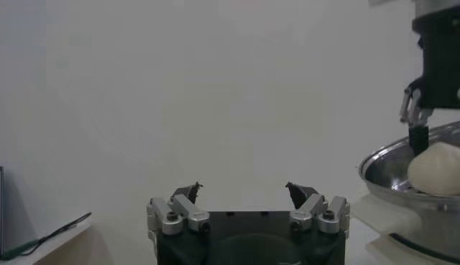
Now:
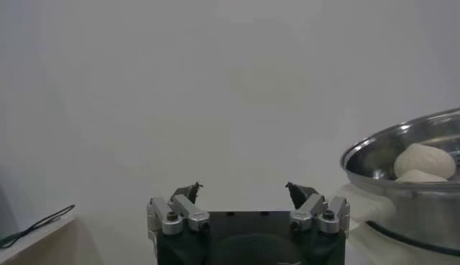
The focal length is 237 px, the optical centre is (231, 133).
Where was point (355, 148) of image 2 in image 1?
[372, 157]
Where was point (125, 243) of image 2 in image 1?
[139, 250]
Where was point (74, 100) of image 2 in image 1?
[90, 110]
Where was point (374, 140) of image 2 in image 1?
[391, 149]
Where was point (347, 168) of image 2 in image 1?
[366, 177]
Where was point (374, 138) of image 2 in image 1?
[392, 147]
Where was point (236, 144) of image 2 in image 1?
[249, 152]
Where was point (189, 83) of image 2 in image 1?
[203, 93]
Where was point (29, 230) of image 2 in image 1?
[47, 238]
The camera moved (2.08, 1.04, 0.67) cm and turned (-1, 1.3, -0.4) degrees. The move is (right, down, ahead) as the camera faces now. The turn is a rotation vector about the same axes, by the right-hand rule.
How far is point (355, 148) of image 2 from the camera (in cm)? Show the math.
Match in image 1: (372, 157)
Lens distortion: small
Corrected for the turn = (372, 157) rotated by (1, -1.3, 0.4) degrees = (364, 153)
Parallax in x = 364 - 355 = 9 px, too small to triangulate
Depth ≈ 39.2 cm
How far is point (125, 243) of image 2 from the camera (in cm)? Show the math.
Match in image 1: (139, 250)
Lens distortion: small
Corrected for the turn = (139, 250) rotated by (1, -1.3, 0.4) degrees = (133, 245)
Parallax in x = 133 - 125 = 8 px, too small to triangulate
Depth ≈ 66.8 cm
